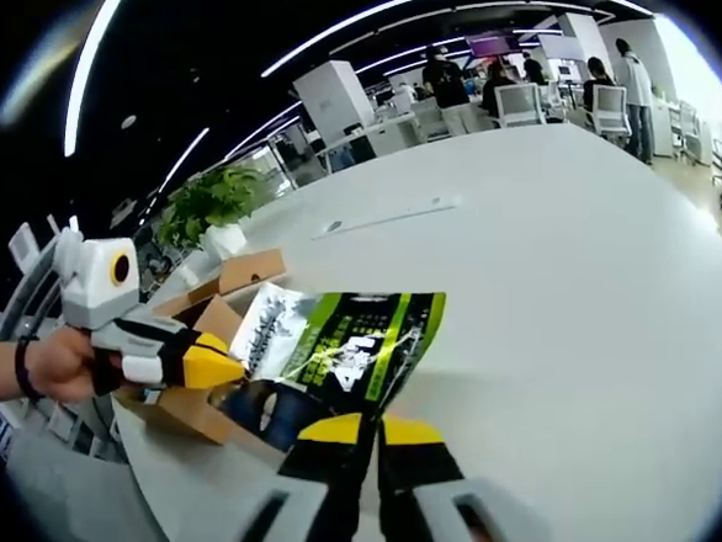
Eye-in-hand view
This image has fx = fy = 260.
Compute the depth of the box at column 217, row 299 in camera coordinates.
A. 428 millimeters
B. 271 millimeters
B.
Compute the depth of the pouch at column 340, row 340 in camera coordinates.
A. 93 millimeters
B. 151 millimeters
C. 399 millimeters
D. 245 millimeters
B.
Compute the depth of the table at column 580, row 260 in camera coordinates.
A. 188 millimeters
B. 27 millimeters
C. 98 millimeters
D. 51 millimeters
A.
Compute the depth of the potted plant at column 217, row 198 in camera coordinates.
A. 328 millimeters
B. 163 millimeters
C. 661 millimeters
C.
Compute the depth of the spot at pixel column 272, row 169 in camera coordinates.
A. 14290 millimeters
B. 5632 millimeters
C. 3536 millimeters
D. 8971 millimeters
B.
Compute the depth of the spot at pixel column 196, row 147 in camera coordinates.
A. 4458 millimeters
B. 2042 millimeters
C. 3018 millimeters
A.
